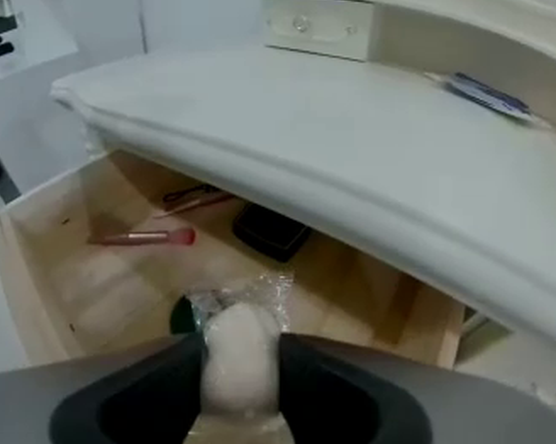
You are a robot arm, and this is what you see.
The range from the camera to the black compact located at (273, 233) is 23.8 cm.
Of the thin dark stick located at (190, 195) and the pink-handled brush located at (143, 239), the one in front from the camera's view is the pink-handled brush.
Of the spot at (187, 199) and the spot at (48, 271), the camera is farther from the spot at (187, 199).
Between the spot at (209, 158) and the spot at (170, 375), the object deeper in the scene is the spot at (209, 158).
